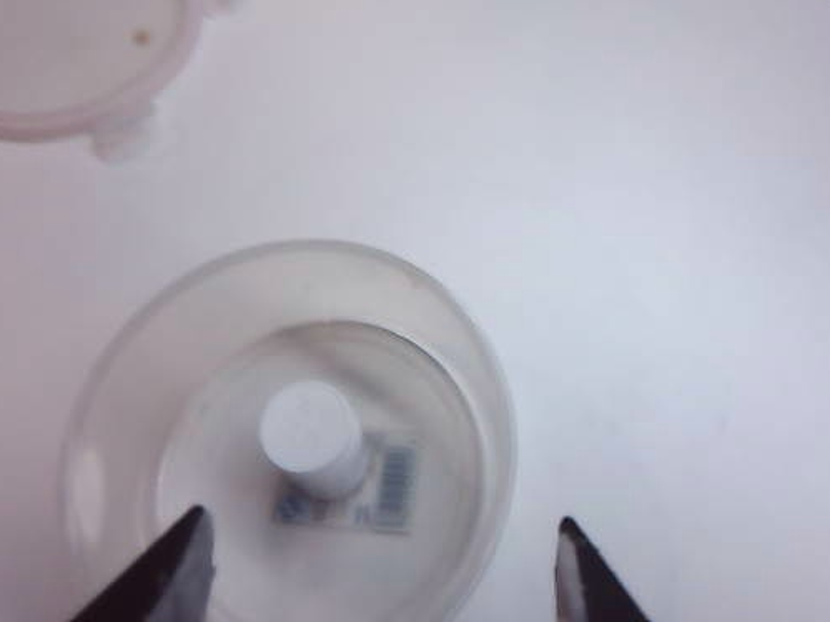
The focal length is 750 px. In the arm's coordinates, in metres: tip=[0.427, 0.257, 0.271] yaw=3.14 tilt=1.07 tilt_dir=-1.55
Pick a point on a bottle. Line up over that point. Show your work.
Bottle: pixel (316, 431)
Going straight down, the gripper lands at: (457, 613)
Offset right in the picture ≈ -0.047 m
Offset up in the picture ≈ 0.053 m
Picture right, in the arm's axes = (cos(yaw), sin(yaw)) = (cos(3.14), sin(3.14)) = (-1.000, 0.002)
Picture up, in the arm's axes = (-sin(yaw), cos(yaw)) = (-0.002, -1.000)
Move = offset right × picture right + offset up × picture up = -0.047 × (-1.000, 0.002) + 0.053 × (-0.002, -1.000) = (0.047, -0.053) m
New position = tip + move = (0.427, 0.257) + (0.047, -0.053) = (0.474, 0.204) m
Length of the move = √(0.047² + (-0.053)²) = 0.071 m
Lined up to begin with (within 0.02 m)? 0.071 ≥ 0.02, so no
